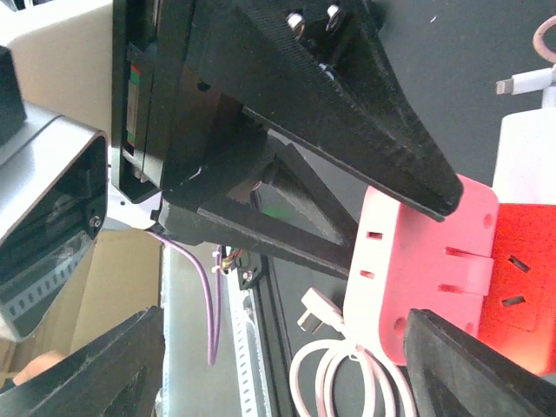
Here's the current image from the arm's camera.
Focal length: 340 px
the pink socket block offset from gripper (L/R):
4.1 cm right
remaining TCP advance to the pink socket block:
1.9 cm
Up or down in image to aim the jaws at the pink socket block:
up
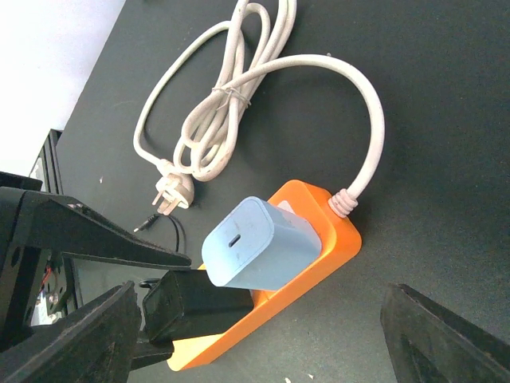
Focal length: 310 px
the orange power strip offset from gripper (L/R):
4.1 cm right
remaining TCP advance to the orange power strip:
6.2 cm
